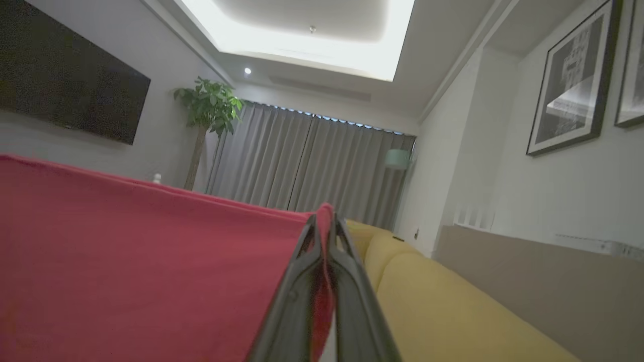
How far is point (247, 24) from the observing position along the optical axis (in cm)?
261.2

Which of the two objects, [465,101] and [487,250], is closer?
[487,250]

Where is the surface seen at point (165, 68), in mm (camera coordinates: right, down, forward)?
(-1713, -1452, 2646)

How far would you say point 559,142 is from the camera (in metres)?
1.064

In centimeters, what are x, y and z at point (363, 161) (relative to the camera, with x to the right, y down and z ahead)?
(59.5, -57.7, 362.1)

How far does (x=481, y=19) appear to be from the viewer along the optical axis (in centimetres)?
172.1

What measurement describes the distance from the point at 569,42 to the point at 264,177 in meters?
3.430

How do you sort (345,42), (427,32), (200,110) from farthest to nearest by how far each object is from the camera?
(200,110) > (345,42) > (427,32)

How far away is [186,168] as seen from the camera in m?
3.344

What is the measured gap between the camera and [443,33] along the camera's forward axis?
196.1 centimetres

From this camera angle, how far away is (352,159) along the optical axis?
11.948 feet

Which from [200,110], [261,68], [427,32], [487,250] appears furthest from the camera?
[261,68]

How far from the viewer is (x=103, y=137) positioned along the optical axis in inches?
84.46

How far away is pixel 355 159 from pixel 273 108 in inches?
59.65

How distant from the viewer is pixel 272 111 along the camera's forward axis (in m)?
3.853

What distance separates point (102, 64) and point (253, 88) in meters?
2.133

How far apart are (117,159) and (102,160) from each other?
14.0 cm

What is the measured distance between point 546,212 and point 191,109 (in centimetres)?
347.9

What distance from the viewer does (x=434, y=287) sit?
0.807m

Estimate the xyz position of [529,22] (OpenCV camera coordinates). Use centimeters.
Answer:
(118.3, -102.1, 134.0)

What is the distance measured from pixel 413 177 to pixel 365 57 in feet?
4.798

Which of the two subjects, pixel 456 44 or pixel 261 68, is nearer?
pixel 456 44

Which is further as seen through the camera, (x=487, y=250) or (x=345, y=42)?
(x=345, y=42)
